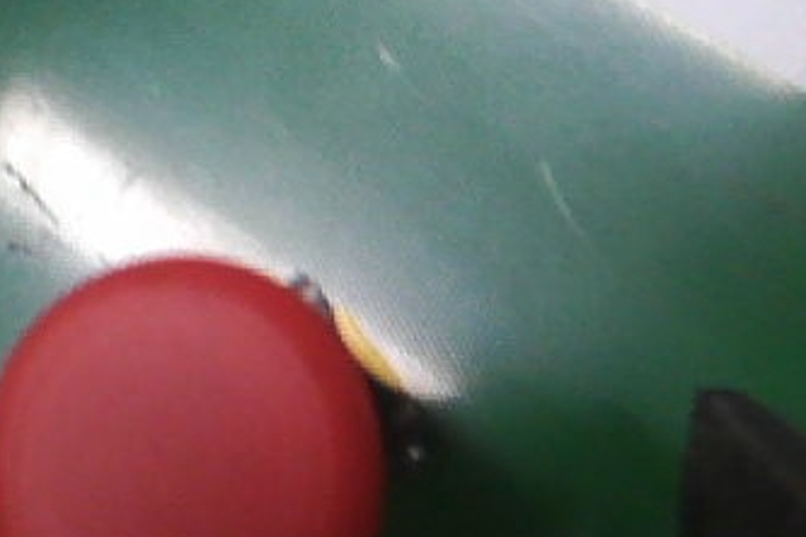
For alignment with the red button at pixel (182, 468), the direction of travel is left.
